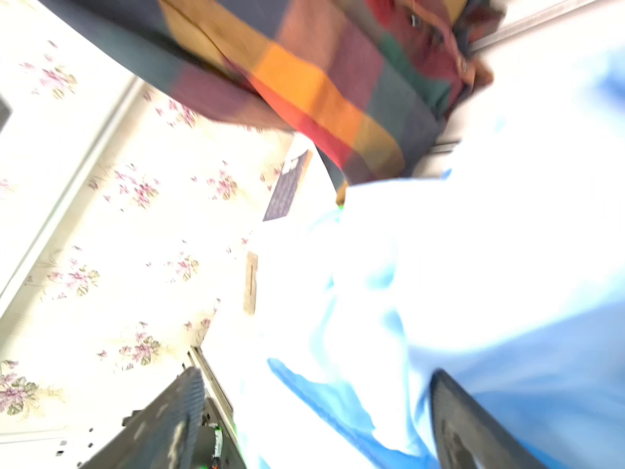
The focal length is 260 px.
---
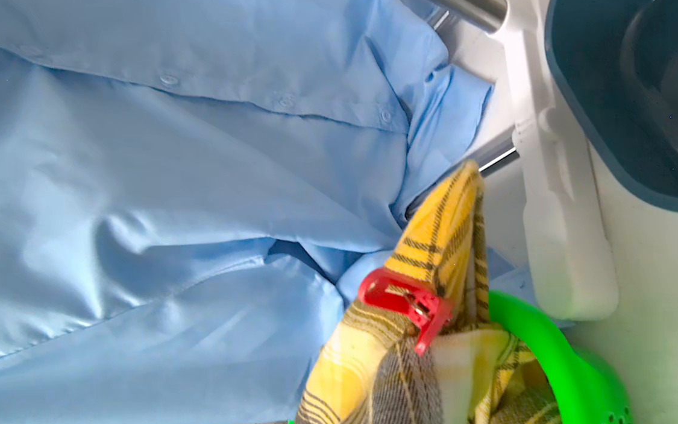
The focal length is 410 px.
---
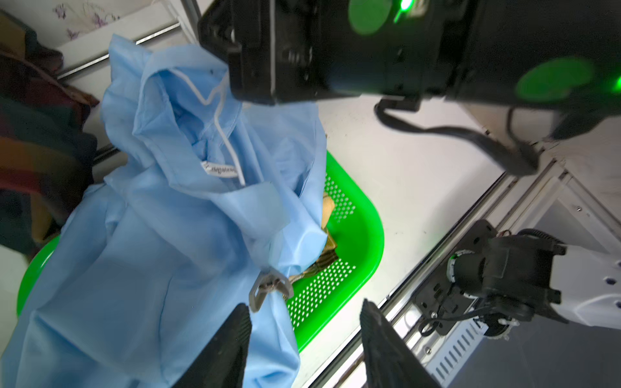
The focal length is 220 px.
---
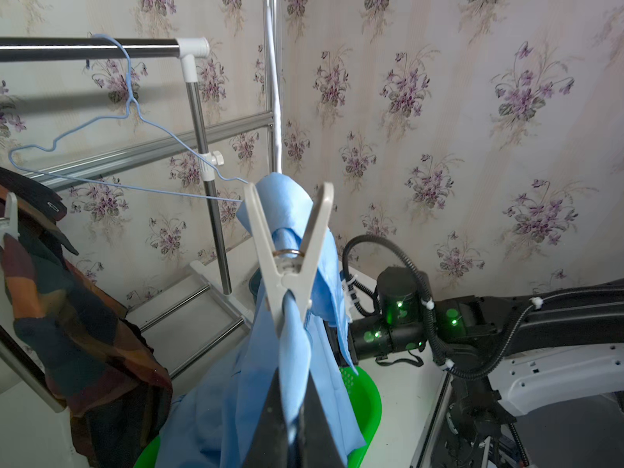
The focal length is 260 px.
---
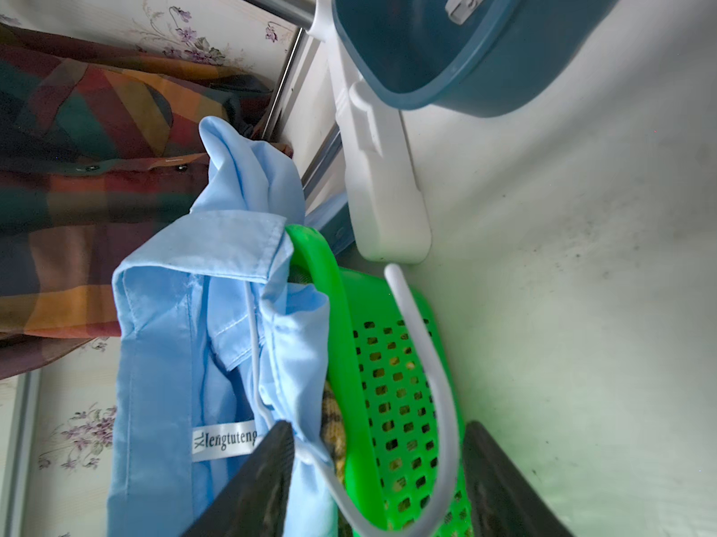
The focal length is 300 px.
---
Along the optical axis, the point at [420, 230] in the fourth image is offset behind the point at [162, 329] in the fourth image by 130 mm.
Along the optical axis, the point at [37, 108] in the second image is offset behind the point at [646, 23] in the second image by 120 mm.
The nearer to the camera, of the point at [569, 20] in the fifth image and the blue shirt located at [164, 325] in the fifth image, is the point at [569, 20] in the fifth image.
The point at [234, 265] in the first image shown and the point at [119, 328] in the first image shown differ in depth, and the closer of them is the point at [119, 328] in the first image shown.
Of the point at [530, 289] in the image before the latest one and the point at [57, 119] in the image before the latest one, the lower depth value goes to the point at [57, 119] in the image before the latest one.
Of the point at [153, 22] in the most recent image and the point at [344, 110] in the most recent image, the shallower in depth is the point at [344, 110] in the most recent image.
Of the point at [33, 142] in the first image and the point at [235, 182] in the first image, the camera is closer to the point at [33, 142] in the first image.
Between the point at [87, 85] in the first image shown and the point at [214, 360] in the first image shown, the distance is 624 mm.
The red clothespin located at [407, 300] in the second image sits 173 mm from the camera.
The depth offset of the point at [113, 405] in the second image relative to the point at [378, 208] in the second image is -68 mm.
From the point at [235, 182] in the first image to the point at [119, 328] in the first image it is 445 mm.
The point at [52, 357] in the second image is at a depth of 297 mm.
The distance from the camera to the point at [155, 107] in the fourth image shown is 606 mm.
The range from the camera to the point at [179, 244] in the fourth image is 780 mm.
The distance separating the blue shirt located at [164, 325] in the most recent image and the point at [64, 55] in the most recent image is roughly 411 mm.
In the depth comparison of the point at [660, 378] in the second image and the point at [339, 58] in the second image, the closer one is the point at [660, 378] in the second image.
